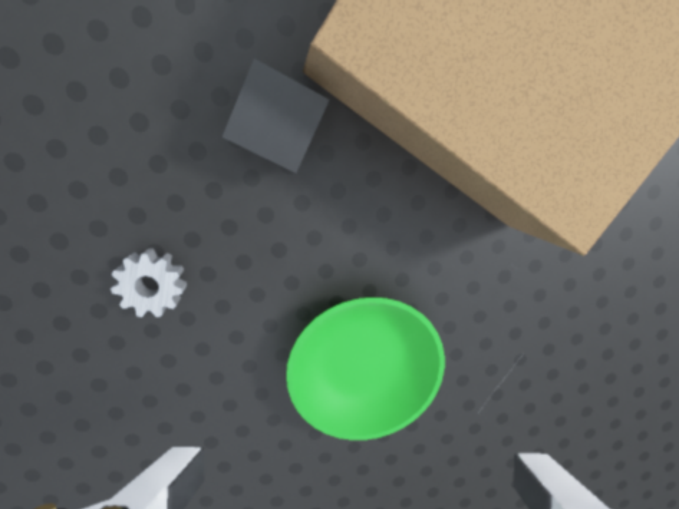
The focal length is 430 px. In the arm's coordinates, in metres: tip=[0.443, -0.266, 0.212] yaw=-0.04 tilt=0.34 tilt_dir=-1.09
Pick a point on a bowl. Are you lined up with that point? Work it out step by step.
Bowl: pixel (365, 369)
Where the gripper would land: (322, 314)
Offset right in the picture ≈ 0.030 m
Offset up in the picture ≈ -0.051 m
Picture right, in the arm's axes = (cos(yaw), sin(yaw)) = (cos(-0.04), sin(-0.04)) = (0.999, -0.040)
Picture up, in the arm's axes = (-sin(yaw), cos(yaw)) = (0.040, 0.999)
Move = offset right * picture right + offset up * picture up = 0.030 * (0.999, -0.040) + (-0.051) * (0.040, 0.999) = (0.028, -0.052) m
New position = tip + move = (0.443, -0.266) + (0.028, -0.052) = (0.471, -0.318) m
Length of the move = sqrt(0.028^2 + (-0.052)^2) = 0.059 m
Lined up (within 0.02 m)? 0.059 >= 0.02, so no
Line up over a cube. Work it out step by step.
Cube: pixel (274, 116)
Where the gripper would land: (322, 314)
Offset right in the picture ≈ -0.021 m
Offset up in the picture ≈ 0.110 m
Picture right, in the arm's axes = (cos(yaw), sin(yaw)) = (cos(-0.04), sin(-0.04)) = (0.999, -0.040)
Picture up, in the arm's axes = (-sin(yaw), cos(yaw)) = (0.040, 0.999)
Move = offset right * picture right + offset up * picture up = -0.021 * (0.999, -0.040) + 0.110 * (0.040, 0.999) = (-0.017, 0.111) m
New position = tip + move = (0.443, -0.266) + (-0.017, 0.111) = (0.426, -0.155) m
Length of the move = sqrt((-0.017)^2 + 0.111^2) = 0.112 m
Already lined up (within 0.02 m)? 0.112 >= 0.02, so no
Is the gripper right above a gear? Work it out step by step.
Gear: pixel (141, 291)
Where the gripper would land: (322, 314)
Offset right in the picture ≈ -0.105 m
Offset up in the picture ≈ 0.015 m
Picture right, in the arm's axes = (cos(yaw), sin(yaw)) = (cos(-0.04), sin(-0.04)) = (0.999, -0.040)
Picture up, in the arm's axes = (-sin(yaw), cos(yaw)) = (0.040, 0.999)
Move = offset right * picture right + offset up * picture up = -0.105 * (0.999, -0.040) + 0.015 * (0.040, 0.999) = (-0.104, 0.019) m
New position = tip + move = (0.443, -0.266) + (-0.104, 0.019) = (0.339, -0.247) m
Length of the move = sqrt((-0.104)^2 + 0.019^2) = 0.106 m
Lined up (within 0.02 m)? 0.106 >= 0.02, so no
